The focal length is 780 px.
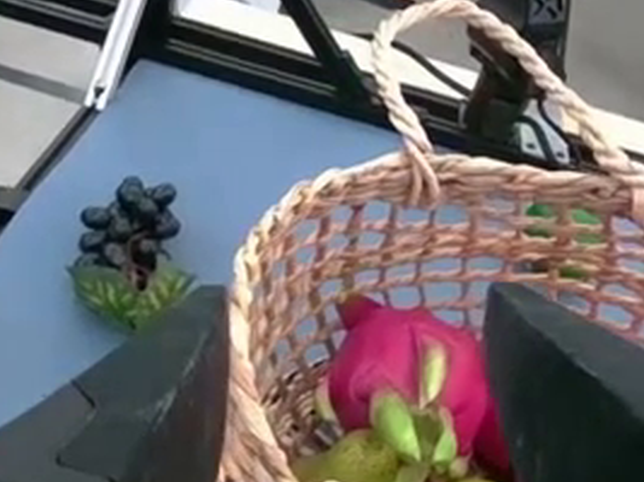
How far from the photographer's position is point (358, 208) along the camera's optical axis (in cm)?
41.0

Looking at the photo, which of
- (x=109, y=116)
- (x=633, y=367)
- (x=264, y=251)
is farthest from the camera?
(x=109, y=116)

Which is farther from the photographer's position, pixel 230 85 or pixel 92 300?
pixel 230 85

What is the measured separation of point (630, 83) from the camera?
2.913 m

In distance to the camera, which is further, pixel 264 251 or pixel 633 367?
pixel 264 251

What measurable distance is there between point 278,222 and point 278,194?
1.026 feet

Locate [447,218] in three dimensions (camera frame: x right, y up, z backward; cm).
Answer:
(7.1, 1.4, -45.1)

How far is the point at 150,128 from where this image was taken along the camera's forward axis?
686 millimetres

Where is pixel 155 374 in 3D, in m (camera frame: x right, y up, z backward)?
(-0.016, -0.013, -0.077)

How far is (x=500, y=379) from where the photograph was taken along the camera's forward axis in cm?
10.3

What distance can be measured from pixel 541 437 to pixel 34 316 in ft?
1.529

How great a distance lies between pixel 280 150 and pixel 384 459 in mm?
397

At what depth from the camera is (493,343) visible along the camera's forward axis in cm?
10.7

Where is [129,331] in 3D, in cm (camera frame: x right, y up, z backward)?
(-12.8, -5.9, -51.5)

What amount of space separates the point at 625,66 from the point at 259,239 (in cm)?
300.3

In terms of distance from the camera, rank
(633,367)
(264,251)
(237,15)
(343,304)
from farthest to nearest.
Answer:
(237,15) > (343,304) > (264,251) > (633,367)

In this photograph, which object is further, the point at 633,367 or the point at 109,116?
the point at 109,116

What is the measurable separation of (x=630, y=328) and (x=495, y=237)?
9.9cm

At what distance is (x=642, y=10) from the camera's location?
11.541ft

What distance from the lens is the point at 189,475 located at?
0.082m

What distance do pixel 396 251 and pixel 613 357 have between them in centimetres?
36.8

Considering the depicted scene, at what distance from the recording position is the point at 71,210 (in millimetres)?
583

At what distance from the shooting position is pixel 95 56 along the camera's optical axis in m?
2.209
